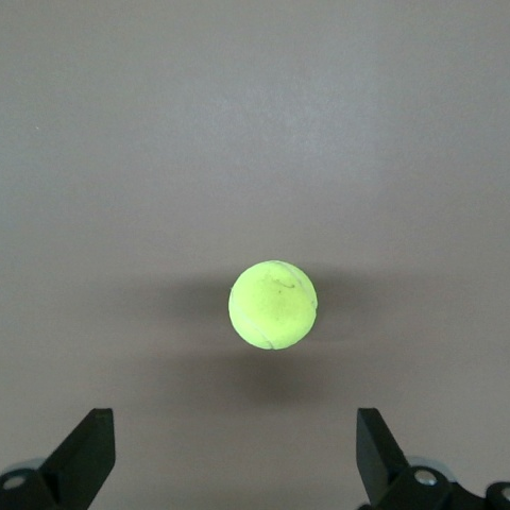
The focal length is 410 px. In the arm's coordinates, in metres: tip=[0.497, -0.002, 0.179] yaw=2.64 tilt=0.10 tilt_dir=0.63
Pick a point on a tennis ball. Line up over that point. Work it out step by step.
Tennis ball: pixel (272, 300)
Where the gripper would land: (256, 313)
Gap right in the picture ≈ 0.012 m
Gap up in the picture ≈ 0.010 m
Picture right, in the arm's axes = (cos(yaw), sin(yaw)) = (cos(2.64), sin(2.64)) = (-0.877, 0.481)
Picture up, in the arm's axes = (-sin(yaw), cos(yaw)) = (-0.481, -0.877)
Move = gap right × picture right + gap up × picture up = 0.012 × (-0.877, 0.481) + 0.010 × (-0.481, -0.877) = (-0.015, -0.003) m
New position = tip + move = (0.497, -0.002) + (-0.015, -0.003) = (0.482, -0.005) m
Distance to move = √((-0.015)² + (-0.003)²) = 0.015 m
Lined up before moving (within 0.02 m)? 0.015 < 0.02, so yes
